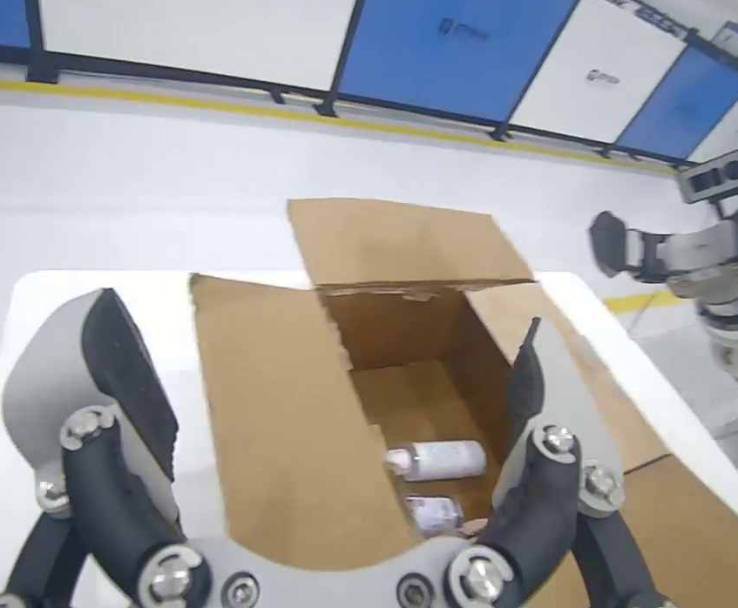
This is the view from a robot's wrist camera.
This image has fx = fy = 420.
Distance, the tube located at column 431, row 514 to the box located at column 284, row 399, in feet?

0.7 ft

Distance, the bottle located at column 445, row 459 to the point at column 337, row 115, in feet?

8.3 ft

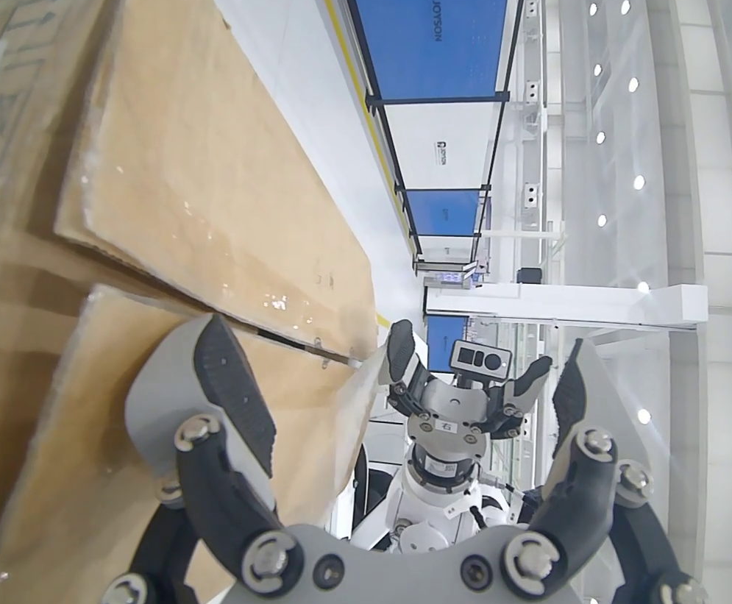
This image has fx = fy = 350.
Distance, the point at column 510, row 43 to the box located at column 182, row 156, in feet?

9.6 ft

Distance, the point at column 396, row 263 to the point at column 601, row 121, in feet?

15.5 ft

